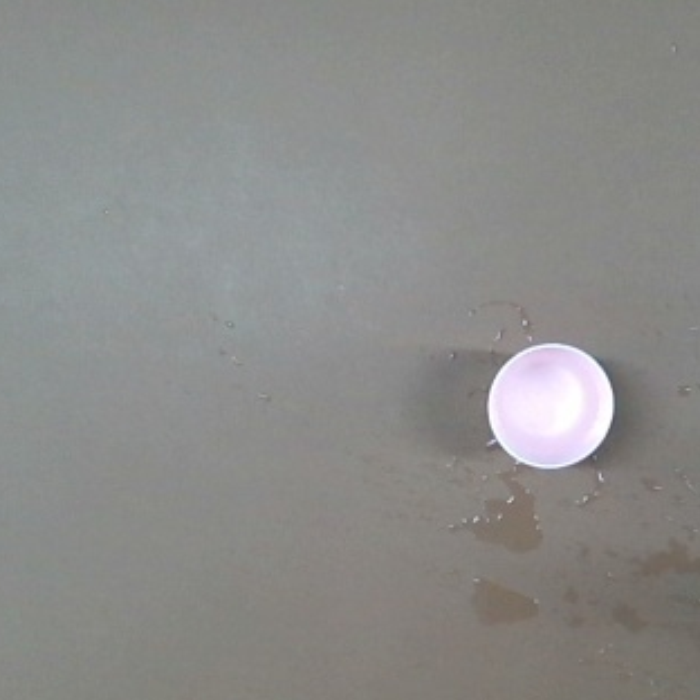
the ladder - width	Not in this picture.
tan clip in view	0.
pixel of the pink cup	(550,404)
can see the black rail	0.
